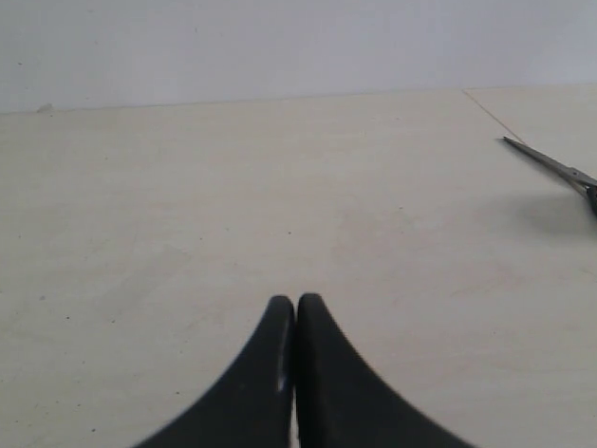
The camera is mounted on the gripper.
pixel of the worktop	(x=186, y=205)
